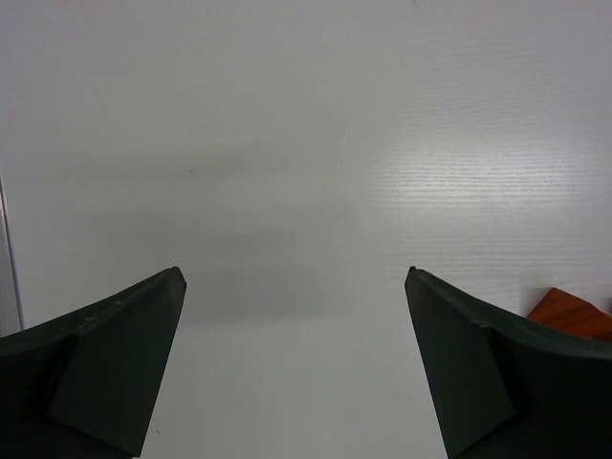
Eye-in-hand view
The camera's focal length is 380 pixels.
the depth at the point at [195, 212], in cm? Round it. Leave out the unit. 30
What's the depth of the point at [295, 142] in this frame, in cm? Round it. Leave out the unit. 29
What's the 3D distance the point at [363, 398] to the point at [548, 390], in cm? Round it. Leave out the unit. 27
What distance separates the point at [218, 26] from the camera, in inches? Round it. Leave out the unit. 11
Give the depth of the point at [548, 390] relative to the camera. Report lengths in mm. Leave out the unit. 62
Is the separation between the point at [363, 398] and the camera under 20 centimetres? no
